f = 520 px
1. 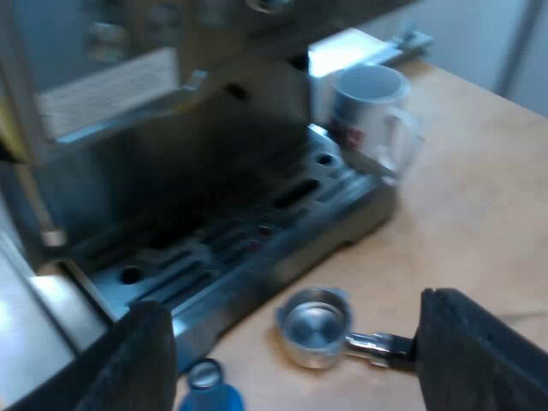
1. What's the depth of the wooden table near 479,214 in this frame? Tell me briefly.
Maybe 0.555 meters.
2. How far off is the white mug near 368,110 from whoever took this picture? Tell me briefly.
I'd estimate 0.544 meters.
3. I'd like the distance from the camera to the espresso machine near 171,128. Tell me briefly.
Around 0.445 meters.
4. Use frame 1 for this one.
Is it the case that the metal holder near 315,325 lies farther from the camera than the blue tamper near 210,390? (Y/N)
Y
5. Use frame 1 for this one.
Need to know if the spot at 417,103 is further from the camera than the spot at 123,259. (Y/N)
Y
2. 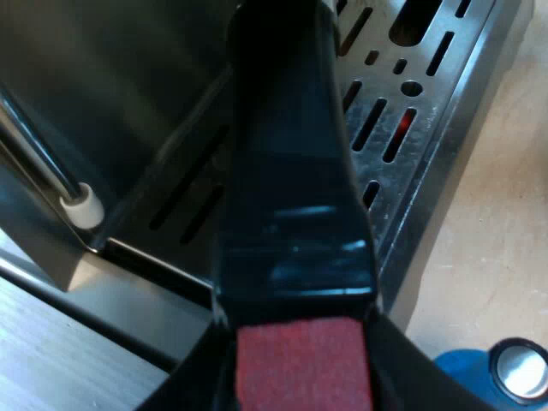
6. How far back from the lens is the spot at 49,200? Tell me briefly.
Depth: 0.193 meters.
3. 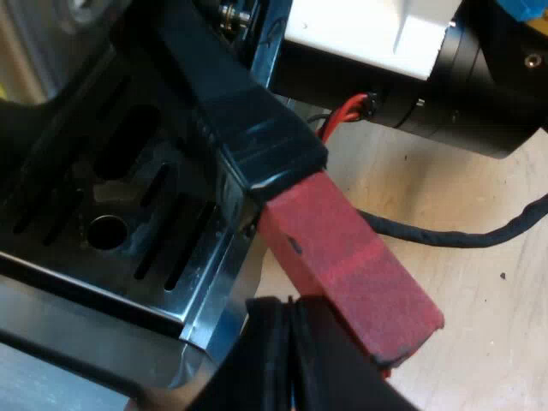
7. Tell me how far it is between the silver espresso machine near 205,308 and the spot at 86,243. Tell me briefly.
About 0.066 meters apart.
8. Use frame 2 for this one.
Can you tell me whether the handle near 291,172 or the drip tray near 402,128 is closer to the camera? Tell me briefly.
The handle is the nearer one.
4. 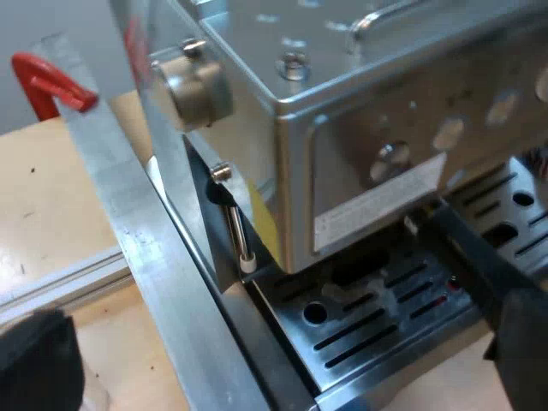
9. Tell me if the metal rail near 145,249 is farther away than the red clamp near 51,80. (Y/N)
N
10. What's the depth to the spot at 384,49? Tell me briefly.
About 0.172 meters.
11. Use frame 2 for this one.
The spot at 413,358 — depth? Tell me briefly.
0.086 meters or so.
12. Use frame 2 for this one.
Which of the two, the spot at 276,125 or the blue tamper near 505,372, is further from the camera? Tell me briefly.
That would be the blue tamper near 505,372.
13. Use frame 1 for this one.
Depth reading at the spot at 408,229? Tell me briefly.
Depth: 0.539 meters.
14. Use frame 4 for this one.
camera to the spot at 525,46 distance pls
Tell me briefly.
Maybe 0.203 meters.
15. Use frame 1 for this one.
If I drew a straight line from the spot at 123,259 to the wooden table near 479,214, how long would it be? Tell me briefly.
Just about 0.365 meters.
